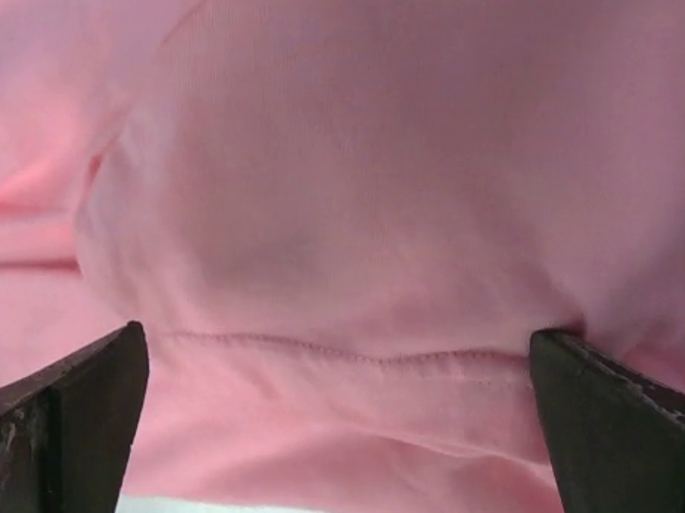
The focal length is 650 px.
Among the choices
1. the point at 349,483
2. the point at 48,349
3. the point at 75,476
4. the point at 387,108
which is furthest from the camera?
the point at 48,349

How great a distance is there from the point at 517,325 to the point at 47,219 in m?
0.14

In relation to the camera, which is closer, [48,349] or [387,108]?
[387,108]

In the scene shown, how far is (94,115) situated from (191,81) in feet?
0.12

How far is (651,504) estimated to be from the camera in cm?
9.1

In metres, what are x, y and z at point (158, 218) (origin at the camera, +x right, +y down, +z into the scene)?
(-0.047, -0.010, 0.167)

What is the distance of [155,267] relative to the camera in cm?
17.5

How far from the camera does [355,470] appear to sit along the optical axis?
0.633ft

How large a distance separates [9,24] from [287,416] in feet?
0.42

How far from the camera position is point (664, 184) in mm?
120

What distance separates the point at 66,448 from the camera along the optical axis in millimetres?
105

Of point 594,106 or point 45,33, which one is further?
point 45,33

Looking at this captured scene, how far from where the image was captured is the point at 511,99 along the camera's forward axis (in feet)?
0.41

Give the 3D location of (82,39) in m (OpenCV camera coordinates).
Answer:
(-0.063, -0.053, 0.157)

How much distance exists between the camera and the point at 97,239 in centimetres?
18.2

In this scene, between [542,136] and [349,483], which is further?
[349,483]

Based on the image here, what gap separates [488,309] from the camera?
144mm

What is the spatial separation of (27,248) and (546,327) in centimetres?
16.3

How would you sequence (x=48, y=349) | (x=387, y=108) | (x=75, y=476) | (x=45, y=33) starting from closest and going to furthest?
(x=75, y=476) < (x=387, y=108) < (x=45, y=33) < (x=48, y=349)

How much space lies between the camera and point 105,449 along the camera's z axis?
12.3 cm

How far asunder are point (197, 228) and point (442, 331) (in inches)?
2.60

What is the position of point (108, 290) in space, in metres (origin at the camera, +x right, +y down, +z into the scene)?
(-0.068, 0.010, 0.190)

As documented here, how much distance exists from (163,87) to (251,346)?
7.1cm
